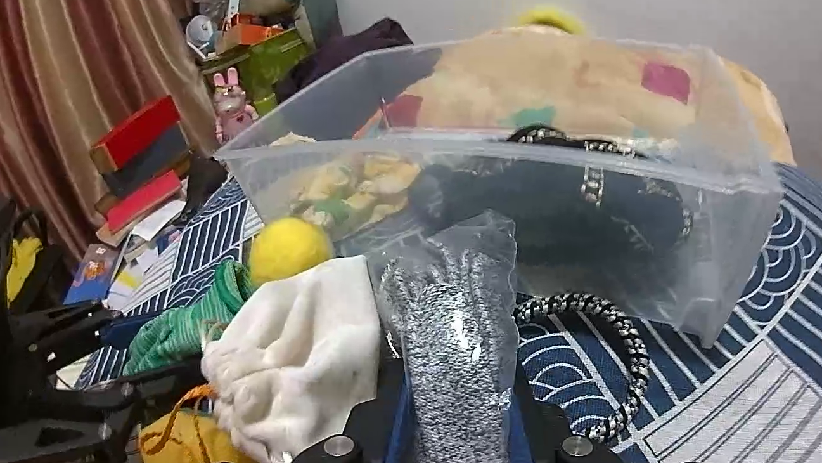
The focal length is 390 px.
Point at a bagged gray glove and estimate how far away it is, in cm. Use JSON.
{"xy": [455, 352], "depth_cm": 10.9}
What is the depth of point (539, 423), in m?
0.09
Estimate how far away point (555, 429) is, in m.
0.09
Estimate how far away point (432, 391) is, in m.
0.10
